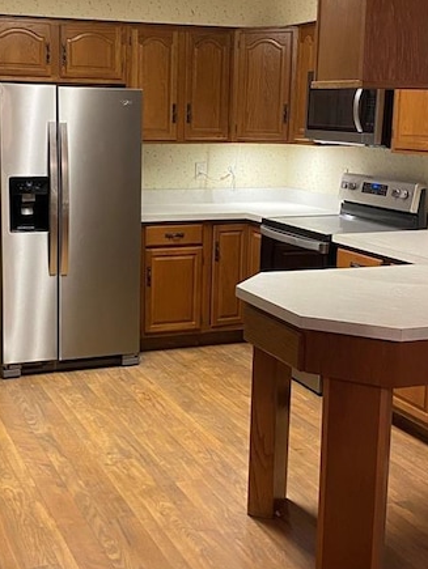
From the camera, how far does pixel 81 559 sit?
2919 millimetres

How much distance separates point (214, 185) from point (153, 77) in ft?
3.33

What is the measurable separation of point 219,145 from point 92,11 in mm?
1396

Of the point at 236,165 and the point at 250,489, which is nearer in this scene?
the point at 250,489

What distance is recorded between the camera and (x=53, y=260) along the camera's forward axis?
4.80m

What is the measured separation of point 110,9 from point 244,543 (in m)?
3.48

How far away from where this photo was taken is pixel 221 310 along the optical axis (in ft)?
18.3

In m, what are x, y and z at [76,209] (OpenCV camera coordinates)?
(-0.80, -0.44, 4.80)

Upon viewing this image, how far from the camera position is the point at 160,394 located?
15.3 ft

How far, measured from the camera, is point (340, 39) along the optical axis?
2.80 metres

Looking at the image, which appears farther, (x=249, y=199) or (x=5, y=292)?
(x=249, y=199)

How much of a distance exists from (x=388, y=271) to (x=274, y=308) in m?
0.79

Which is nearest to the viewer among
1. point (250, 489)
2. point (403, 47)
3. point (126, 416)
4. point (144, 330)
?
point (403, 47)

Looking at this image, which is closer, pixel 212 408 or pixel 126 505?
pixel 126 505

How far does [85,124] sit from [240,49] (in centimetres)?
142

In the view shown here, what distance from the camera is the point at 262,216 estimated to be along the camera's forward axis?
207 inches

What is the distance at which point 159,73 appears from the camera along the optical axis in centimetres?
535

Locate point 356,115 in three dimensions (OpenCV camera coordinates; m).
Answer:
(0.76, -0.90, 4.47)

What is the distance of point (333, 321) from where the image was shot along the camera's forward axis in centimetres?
263

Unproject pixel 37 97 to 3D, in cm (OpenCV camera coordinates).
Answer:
(-98, -104, 453)

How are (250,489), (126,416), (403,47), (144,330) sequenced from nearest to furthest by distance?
(403,47) → (250,489) → (126,416) → (144,330)

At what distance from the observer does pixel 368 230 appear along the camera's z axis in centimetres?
464

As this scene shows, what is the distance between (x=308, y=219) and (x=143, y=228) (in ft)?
3.36
